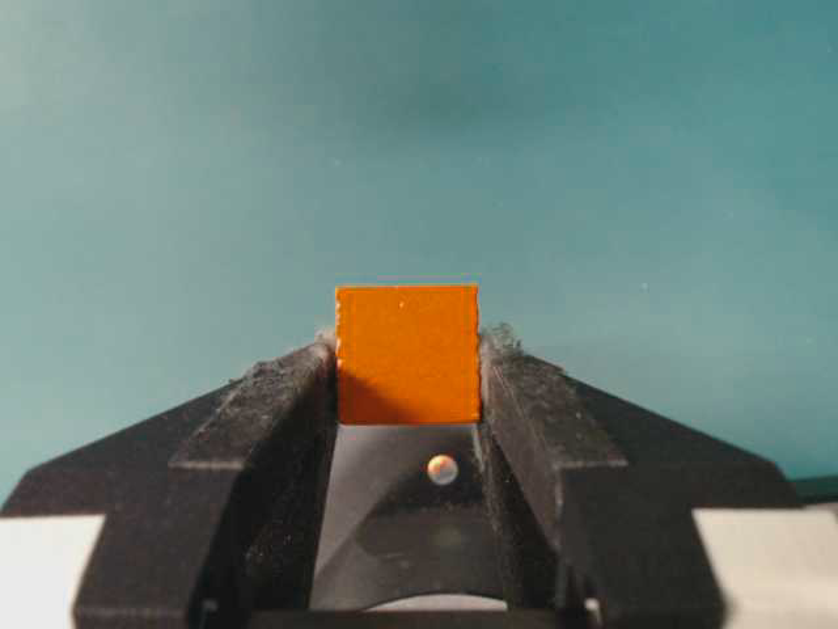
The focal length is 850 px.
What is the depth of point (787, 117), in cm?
31.8
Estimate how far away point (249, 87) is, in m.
0.32
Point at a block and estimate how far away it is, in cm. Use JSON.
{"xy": [407, 343], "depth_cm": 15.0}
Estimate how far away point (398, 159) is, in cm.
32.1
